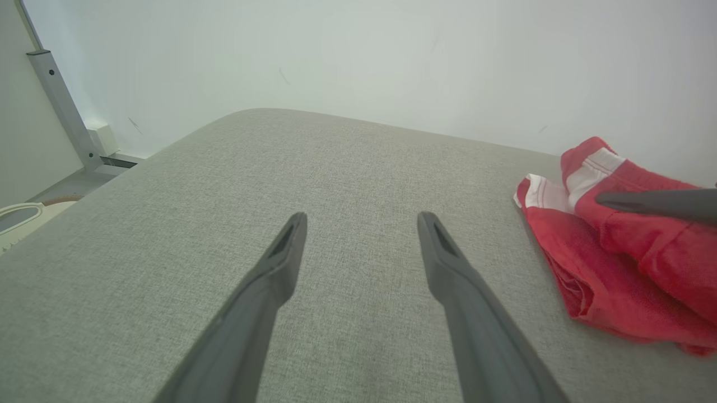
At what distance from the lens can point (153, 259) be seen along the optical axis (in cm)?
20.8

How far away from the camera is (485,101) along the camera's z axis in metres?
0.568

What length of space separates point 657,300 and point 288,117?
47.3 centimetres

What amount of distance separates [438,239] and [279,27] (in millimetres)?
645

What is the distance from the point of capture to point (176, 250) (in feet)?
0.705

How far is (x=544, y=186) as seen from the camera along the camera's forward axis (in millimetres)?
261

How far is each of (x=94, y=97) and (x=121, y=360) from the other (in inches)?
37.11

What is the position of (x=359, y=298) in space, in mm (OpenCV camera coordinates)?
(2, 61, 195)

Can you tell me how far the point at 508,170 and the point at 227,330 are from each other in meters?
0.375

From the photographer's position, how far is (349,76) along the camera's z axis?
59.2 centimetres

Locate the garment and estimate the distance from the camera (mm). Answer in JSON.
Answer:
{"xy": [605, 263], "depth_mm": 207}

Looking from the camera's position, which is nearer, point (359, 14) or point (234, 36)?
point (359, 14)

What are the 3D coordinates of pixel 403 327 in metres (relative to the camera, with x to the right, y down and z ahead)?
(0.031, 0.077, 0.182)

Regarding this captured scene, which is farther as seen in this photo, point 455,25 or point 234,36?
point 234,36

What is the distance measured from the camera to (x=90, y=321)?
16.9cm

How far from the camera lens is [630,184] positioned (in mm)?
197

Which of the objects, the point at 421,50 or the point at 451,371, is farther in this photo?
the point at 421,50

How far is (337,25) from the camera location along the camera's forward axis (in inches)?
21.32
